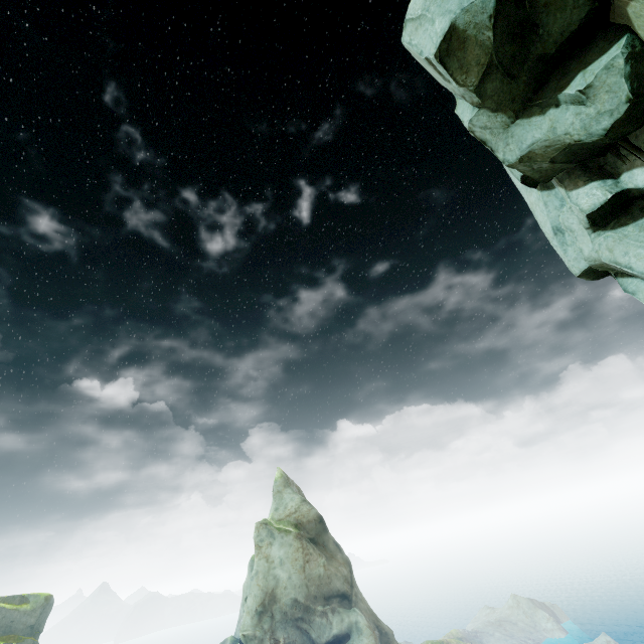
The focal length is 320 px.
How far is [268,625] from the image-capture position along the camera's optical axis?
3372 cm

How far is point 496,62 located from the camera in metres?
5.43

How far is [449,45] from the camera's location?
5520mm

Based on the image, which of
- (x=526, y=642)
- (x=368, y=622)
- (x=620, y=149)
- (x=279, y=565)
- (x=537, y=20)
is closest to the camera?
(x=537, y=20)

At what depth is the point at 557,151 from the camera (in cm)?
583

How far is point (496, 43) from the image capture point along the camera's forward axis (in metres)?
5.23

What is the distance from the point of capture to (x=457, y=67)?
5.75 m

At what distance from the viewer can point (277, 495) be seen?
44312mm

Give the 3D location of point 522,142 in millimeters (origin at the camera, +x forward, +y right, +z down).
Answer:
(6090, 3797, -3397)

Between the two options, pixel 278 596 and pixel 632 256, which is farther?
pixel 278 596

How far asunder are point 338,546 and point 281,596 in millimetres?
8720

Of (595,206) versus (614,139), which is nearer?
(614,139)

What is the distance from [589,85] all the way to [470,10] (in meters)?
2.17

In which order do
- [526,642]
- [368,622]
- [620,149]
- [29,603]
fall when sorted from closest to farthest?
[620,149]
[368,622]
[29,603]
[526,642]

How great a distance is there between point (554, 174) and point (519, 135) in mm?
1253

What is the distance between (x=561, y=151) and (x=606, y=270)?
2876 millimetres

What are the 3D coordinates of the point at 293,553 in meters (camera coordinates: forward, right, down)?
(37.84, -3.37, 27.26)

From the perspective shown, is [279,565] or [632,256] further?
[279,565]

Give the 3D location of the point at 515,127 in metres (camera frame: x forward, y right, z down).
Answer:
(6.08, 3.66, -3.68)

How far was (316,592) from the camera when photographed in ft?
116

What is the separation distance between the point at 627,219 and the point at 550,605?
10872 cm

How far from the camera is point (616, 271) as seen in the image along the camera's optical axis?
6.81 m

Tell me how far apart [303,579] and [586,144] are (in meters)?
44.6
